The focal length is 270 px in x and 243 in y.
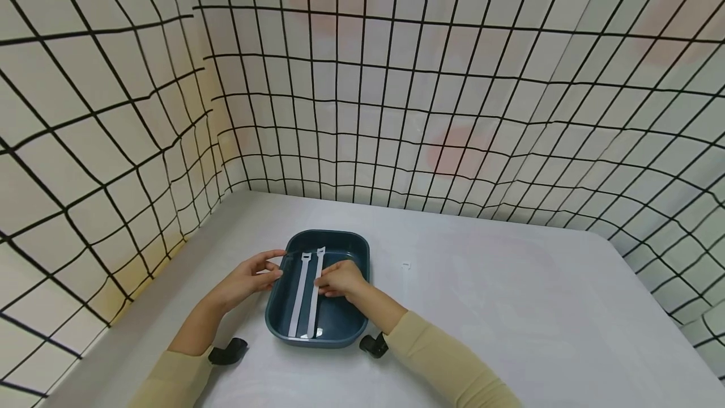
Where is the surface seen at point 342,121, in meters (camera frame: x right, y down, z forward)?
(-0.032, -0.217, 0.640)

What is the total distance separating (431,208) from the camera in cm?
78.2

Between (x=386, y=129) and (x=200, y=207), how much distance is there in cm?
46.6

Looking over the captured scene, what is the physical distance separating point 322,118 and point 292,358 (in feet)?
1.757

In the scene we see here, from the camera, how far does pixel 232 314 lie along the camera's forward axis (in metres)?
0.434

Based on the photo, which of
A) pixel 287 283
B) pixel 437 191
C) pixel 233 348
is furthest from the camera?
pixel 437 191

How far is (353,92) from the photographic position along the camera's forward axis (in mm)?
590

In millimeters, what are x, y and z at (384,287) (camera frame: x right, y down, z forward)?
(56, 183, 549)

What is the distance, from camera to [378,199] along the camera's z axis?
79.7 centimetres

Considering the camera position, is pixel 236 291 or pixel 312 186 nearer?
pixel 236 291

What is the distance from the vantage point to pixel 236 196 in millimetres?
753

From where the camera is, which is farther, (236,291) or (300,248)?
(300,248)

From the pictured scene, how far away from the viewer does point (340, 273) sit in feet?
1.507

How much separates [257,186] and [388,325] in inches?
22.79

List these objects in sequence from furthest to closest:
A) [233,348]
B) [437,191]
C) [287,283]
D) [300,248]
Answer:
[437,191] → [300,248] → [287,283] → [233,348]

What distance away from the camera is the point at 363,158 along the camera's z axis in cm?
71.1

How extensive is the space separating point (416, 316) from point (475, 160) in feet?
1.478

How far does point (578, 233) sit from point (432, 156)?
0.430 m

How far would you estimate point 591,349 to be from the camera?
0.465 meters

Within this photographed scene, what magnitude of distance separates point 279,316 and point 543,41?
704 mm

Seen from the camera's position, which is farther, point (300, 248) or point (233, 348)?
point (300, 248)

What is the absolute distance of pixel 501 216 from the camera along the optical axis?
2.514 feet

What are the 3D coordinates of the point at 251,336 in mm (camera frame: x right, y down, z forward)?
(-174, 241, 452)
